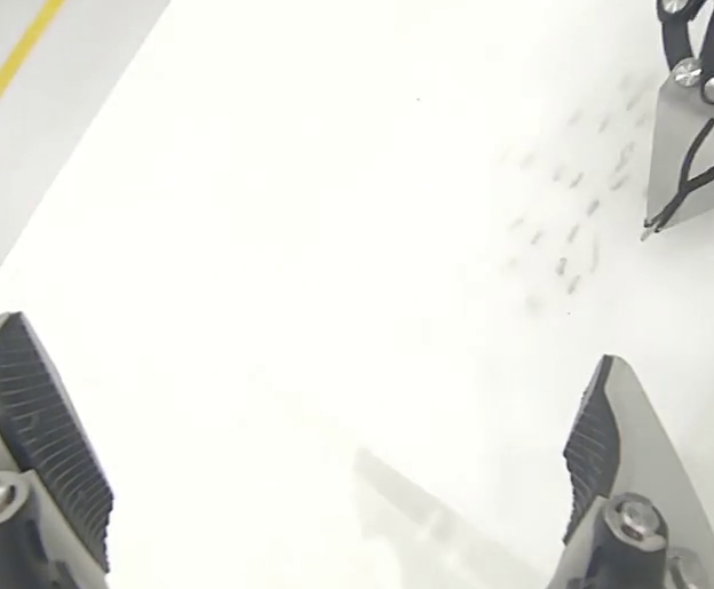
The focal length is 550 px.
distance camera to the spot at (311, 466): 271 millimetres.
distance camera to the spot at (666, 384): 237 millimetres.
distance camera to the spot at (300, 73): 352 millimetres.
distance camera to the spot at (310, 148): 332 millimetres.
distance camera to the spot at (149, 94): 394 millimetres.
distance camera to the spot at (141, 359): 323 millimetres.
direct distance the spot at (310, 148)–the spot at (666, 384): 226 millimetres.
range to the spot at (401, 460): 259 millimetres.
